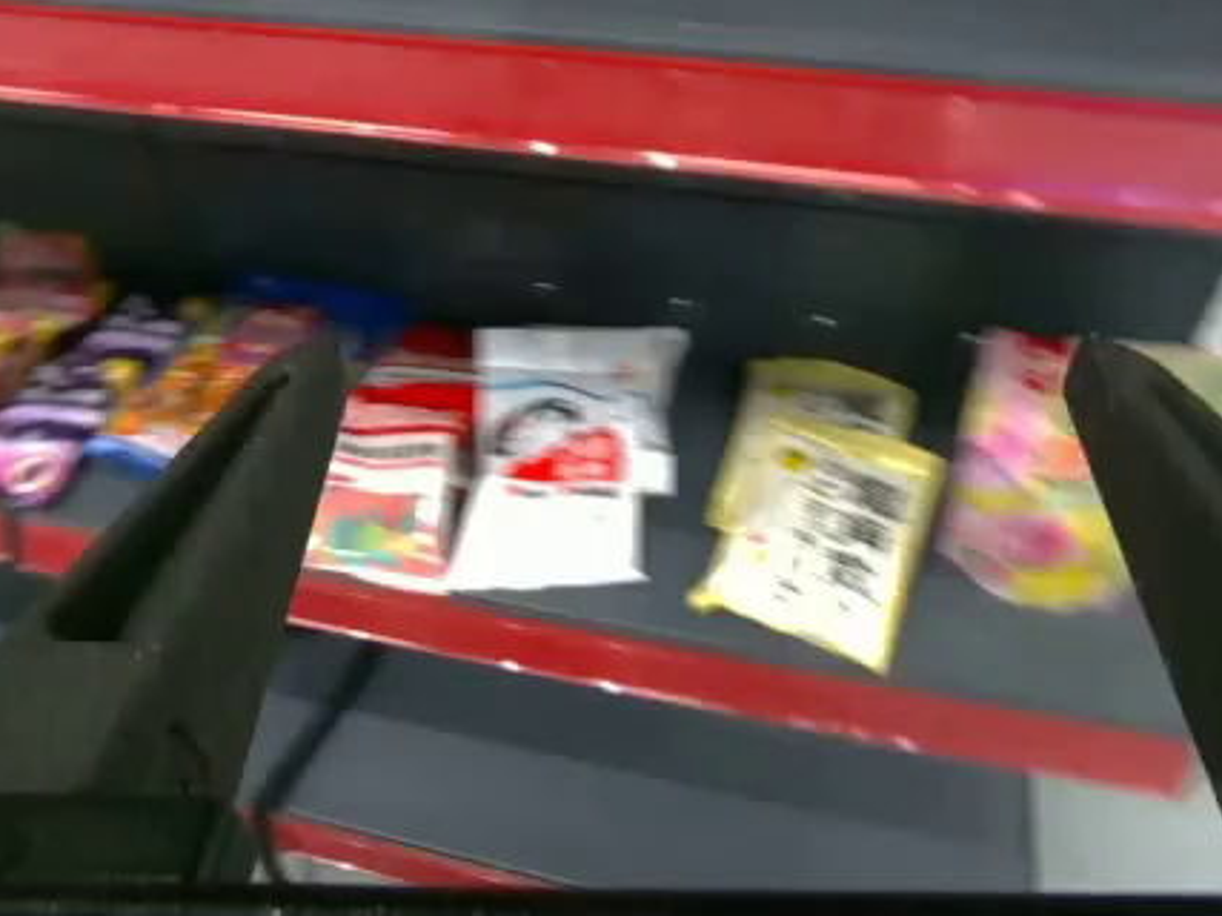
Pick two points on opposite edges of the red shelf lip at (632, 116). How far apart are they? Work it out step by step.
Physical size: about 4.1 cm
Edge pixels: (628, 164), (638, 53)
Apparent size = sqrt((638 - 628)^2 + (164 - 53)^2) = 111 px
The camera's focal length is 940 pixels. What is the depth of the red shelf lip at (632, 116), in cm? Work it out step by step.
Depth = focal length * physical size / apparent size = 940 * 4.1 / 111 = 34.7 cm
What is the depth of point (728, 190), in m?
0.736
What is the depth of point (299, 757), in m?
1.018
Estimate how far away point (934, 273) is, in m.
0.750
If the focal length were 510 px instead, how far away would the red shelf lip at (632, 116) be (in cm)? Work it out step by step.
Depth = focal length * physical size / apparent size = 510 * 4.1 / 111 = 18.8 cm
